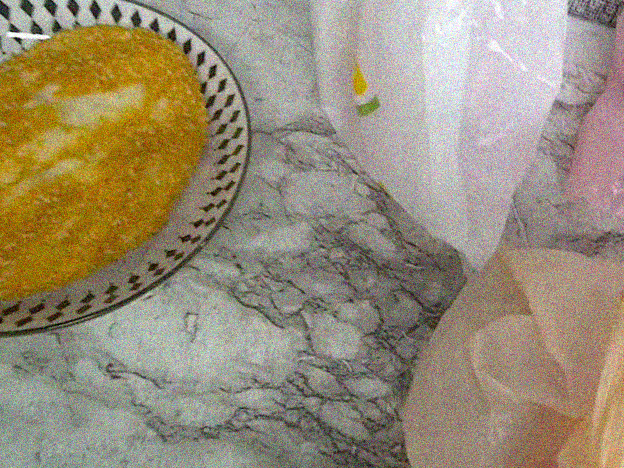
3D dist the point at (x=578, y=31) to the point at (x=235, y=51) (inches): 12
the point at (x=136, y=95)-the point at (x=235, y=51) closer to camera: point at (x=136, y=95)
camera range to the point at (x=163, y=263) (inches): 12
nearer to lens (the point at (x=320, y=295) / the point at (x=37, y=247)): point at (x=37, y=247)
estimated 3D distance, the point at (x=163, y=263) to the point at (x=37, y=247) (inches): 2
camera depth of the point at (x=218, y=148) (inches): 13
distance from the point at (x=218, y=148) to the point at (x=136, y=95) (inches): 2
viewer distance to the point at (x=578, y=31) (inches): 17
